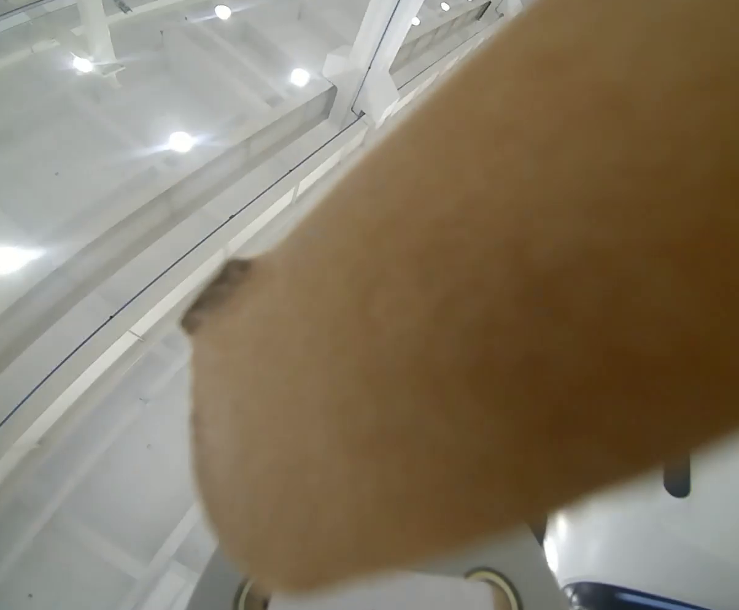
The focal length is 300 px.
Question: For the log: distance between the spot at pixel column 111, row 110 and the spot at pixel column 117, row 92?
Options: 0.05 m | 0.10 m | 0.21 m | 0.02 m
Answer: 0.21 m

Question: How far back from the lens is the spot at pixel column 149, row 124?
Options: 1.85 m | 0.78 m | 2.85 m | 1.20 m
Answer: 2.85 m

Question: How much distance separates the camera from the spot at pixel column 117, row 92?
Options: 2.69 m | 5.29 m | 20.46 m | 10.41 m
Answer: 2.69 m

